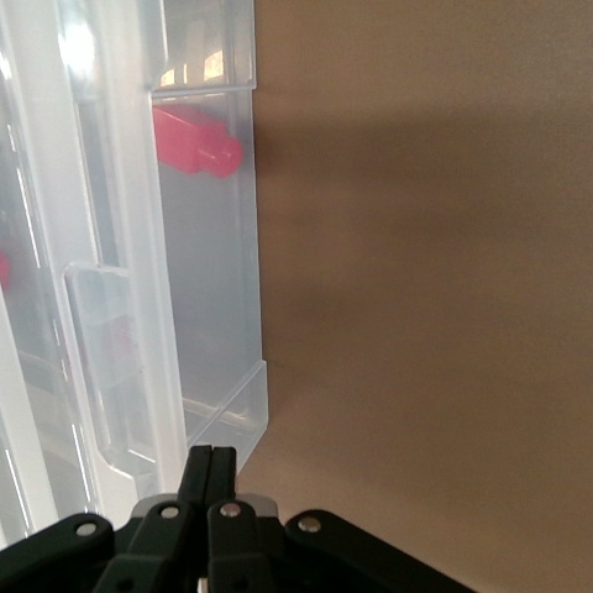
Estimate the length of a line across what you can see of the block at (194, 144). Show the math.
Physical size ≈ 3.2 cm
Edges: (188, 173), (201, 119)
Apparent size = √((201 − 188)² + (173 − 119)²) = 56 px
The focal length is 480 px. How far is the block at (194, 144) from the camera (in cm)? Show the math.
Distance from the camera = focal length × physical size / apparent size = 480 × 3.2 / 56 = 27.4 cm
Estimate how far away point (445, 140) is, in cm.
25.0
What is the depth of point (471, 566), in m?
0.330
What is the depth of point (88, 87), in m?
0.145
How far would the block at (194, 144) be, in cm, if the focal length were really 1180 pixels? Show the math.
Distance from the camera = focal length × physical size / apparent size = 1180 × 3.2 / 56 = 67.4 cm
